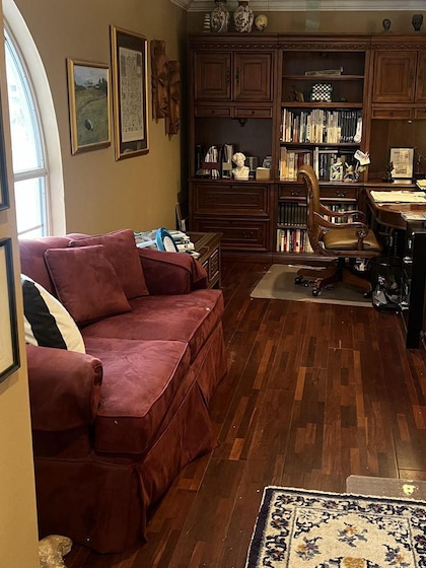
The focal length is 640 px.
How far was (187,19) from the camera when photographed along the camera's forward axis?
6229mm

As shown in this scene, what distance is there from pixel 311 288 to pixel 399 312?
0.87 metres

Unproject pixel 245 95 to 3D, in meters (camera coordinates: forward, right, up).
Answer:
(6.01, 0.31, 1.80)

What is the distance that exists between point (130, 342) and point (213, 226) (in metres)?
3.67

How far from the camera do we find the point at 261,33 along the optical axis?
577cm

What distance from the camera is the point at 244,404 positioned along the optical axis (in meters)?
3.31

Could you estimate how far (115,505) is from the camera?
2215 millimetres

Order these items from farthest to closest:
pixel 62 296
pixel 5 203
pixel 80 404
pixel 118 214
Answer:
pixel 118 214 > pixel 62 296 > pixel 80 404 > pixel 5 203

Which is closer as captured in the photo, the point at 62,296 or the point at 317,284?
the point at 62,296

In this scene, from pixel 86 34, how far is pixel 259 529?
9.66 feet

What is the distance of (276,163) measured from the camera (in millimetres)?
6101

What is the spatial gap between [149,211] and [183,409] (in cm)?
287

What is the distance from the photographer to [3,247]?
5.21 feet

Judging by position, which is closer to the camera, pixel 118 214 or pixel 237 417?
pixel 237 417

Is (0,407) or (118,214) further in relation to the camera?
(118,214)

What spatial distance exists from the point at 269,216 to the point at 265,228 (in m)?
0.13

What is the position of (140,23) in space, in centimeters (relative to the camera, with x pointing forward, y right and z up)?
(481, -55, 197)

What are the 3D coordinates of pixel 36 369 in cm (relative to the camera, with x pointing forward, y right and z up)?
(217, -59, -28)

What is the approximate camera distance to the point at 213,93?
19.9ft

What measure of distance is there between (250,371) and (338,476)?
1.14 meters

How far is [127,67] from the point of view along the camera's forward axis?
4.52 meters

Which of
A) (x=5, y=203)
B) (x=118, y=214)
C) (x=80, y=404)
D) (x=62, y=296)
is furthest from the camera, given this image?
(x=118, y=214)

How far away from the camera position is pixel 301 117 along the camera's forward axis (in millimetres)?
6093
